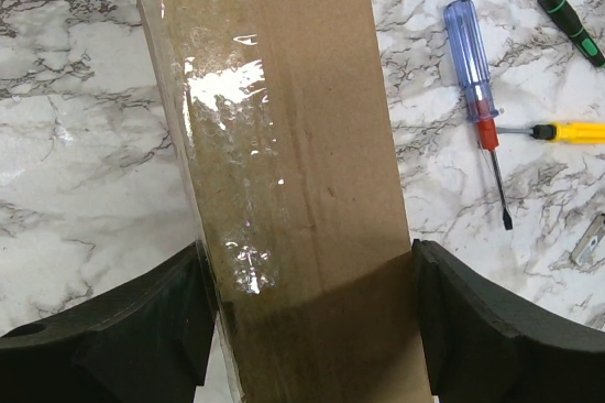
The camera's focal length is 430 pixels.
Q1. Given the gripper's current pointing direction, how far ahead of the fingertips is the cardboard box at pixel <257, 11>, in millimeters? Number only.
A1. 29

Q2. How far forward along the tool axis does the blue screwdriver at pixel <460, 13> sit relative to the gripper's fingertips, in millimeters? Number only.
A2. 243

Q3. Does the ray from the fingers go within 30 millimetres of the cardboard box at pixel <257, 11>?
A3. No

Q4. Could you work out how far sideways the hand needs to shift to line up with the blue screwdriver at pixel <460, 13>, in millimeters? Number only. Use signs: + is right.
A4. 102

